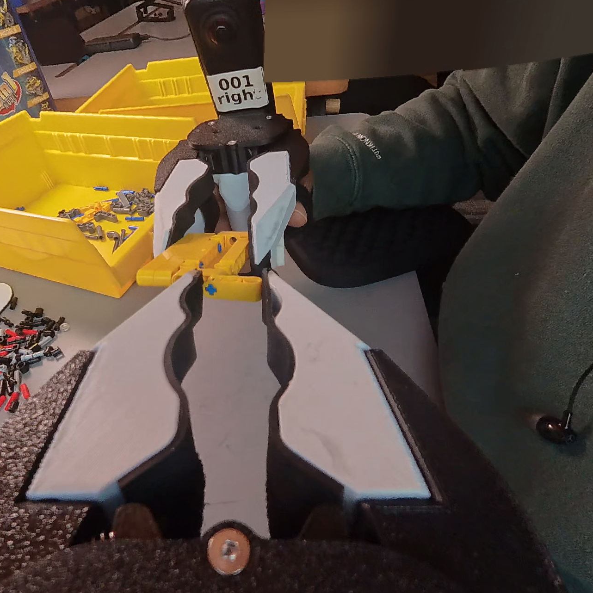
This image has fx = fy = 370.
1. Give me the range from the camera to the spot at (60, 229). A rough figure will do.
around 0.29 m
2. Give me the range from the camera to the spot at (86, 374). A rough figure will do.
around 0.08 m
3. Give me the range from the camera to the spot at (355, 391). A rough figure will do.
around 0.09 m
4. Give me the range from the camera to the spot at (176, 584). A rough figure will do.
around 0.04 m
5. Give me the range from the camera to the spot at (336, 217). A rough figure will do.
around 0.41 m
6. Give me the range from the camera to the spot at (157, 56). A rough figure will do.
around 0.83 m
